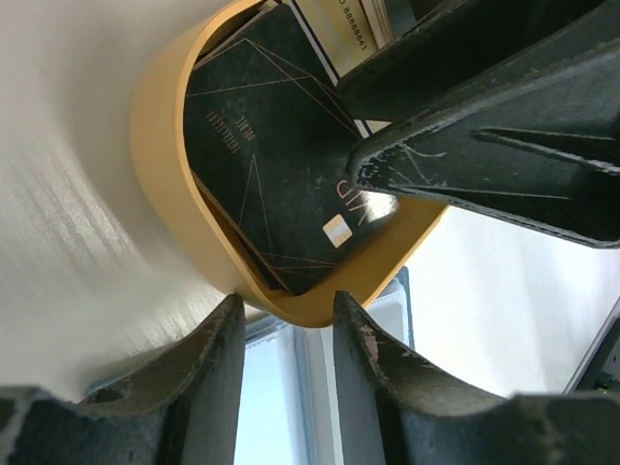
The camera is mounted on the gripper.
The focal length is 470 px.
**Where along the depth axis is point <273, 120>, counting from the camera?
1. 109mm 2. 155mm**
2. 155mm

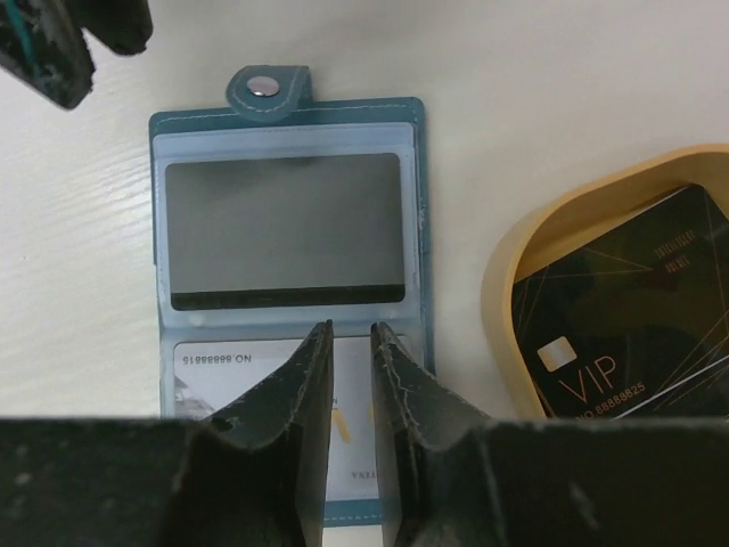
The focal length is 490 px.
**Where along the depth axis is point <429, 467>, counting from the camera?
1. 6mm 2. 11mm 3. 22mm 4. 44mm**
4. 44mm

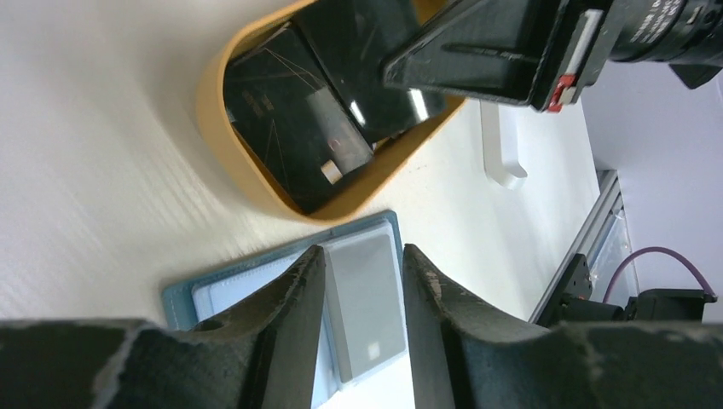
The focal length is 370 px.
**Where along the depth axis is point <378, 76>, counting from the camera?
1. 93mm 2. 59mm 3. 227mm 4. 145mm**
3. 227mm

